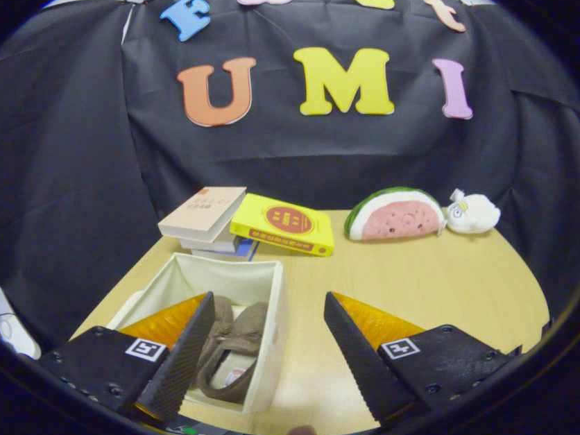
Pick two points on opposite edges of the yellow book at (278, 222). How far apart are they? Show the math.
True span ≈ 26.7 cm
Endpoints: (236, 212), (333, 237)
Span in pixels = sqrt((333 - 236)^2 + (237 - 212)^2) = 100 px
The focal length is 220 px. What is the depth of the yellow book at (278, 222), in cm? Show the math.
Distance from the camera = focal length * true span / span in pixels = 220 * 26.7 / 100 = 58.7 cm
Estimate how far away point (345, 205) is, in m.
0.904
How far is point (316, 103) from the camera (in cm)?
75.1
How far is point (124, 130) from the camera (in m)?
0.801
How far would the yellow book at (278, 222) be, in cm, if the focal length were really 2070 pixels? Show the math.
Distance from the camera = focal length * true span / span in pixels = 2070 * 26.7 / 100 = 552.7 cm
